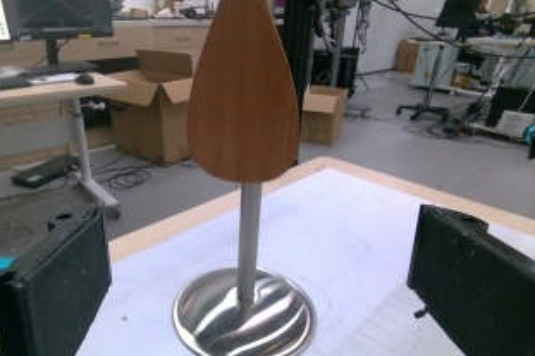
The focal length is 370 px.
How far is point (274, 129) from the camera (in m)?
0.248
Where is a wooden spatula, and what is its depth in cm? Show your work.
Pixel: (243, 105)
Edge pixels: (191, 90), (293, 90)
Apparent span = 293 - 191 = 102 px
Physical span ≈ 6.6 cm
Depth = focal length × physical span / apparent span = 370 × 6.6 / 102 = 23.9 cm
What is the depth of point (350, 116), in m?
3.754
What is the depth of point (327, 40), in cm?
401.3
